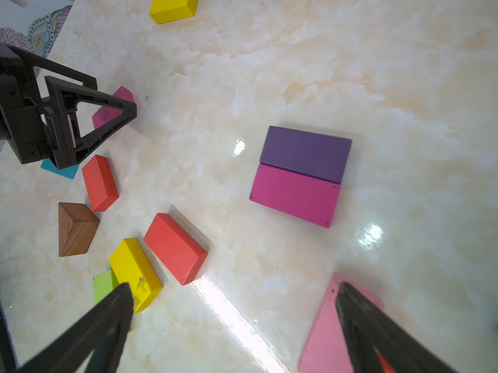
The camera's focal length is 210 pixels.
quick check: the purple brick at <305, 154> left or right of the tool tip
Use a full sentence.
To grasp the purple brick at <305, 154>, the jaws have to slide right.
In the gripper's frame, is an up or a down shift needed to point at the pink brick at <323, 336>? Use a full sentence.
In the gripper's frame, the vertical direction toward the pink brick at <323, 336> is down.
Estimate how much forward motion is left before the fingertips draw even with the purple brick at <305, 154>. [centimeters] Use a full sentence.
The along-axis distance from the fingertips to the purple brick at <305, 154> works out to 8.1cm.
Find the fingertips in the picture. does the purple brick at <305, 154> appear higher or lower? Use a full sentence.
The purple brick at <305, 154> is higher in the picture.
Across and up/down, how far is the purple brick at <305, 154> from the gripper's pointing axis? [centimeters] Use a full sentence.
The in-plane displacement from the gripper axis to the purple brick at <305, 154> amounts to 5.1cm to the right and 3.5cm up.
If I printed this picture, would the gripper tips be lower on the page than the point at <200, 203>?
Yes.
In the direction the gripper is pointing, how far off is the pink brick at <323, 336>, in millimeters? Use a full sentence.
Measured along the approach axis, the fingertips are short of the pink brick at <323, 336> by 13mm.
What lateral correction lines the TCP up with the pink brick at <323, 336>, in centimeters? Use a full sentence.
Seen from the wrist camera, the pink brick at <323, 336> is offset from the fingertips by 5.5cm to the right.
